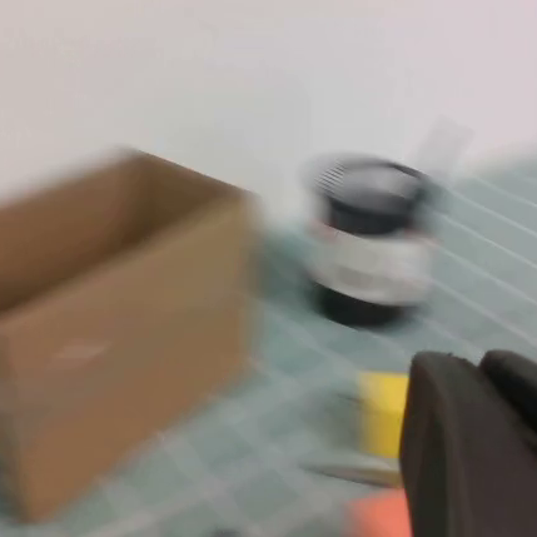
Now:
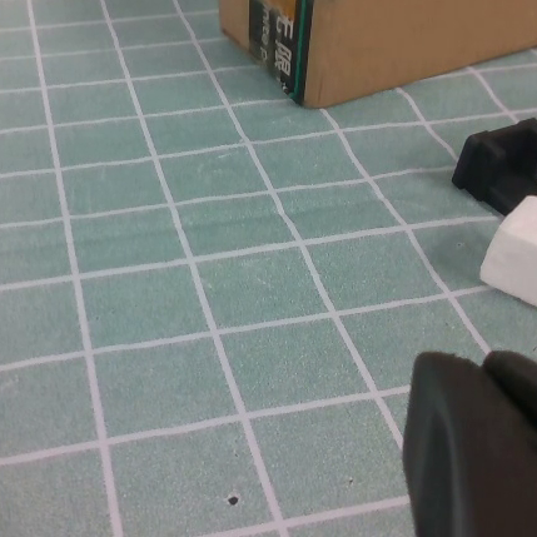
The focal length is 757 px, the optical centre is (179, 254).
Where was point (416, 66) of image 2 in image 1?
[131, 452]
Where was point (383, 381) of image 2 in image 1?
out of view
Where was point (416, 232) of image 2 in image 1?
out of view
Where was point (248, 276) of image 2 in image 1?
out of view
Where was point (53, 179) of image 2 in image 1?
out of view
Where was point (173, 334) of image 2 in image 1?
out of view
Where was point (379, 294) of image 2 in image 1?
out of view
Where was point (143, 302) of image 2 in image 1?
out of view
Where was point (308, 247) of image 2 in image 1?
out of view
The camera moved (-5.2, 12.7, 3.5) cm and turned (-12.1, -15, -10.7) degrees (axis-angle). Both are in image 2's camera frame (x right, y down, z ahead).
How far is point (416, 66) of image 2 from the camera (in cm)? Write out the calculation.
Same point in image 1: (131, 452)
Lens distortion: small
Without the rotation = (131, 452) rotated by (12.1, 15, 10.7) degrees = (308, 296)
Shift in y = 296 - 66 = 230 px
Pixels from centre = 296 - 254 = 42 px
Depth = (focal length * move down - pixels from centre * move ahead) / shift = (757 * 12.7 - 42 * 3.5) / 230 = (9613.9 - 147) / 230 = 9466.9 / 230 = 41.2 cm
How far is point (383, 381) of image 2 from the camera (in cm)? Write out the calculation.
Same point in image 1: out of view, so can't triangulate
Depth ~ 27.3 cm
